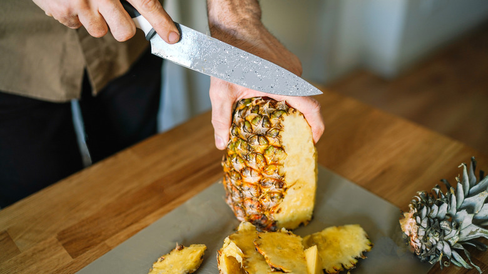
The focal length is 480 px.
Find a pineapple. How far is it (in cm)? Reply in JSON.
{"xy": [269, 165], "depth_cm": 51.8}
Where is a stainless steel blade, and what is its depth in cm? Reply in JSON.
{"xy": [230, 64], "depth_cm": 53.0}
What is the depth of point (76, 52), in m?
0.681
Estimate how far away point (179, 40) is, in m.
0.529
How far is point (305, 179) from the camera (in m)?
0.547
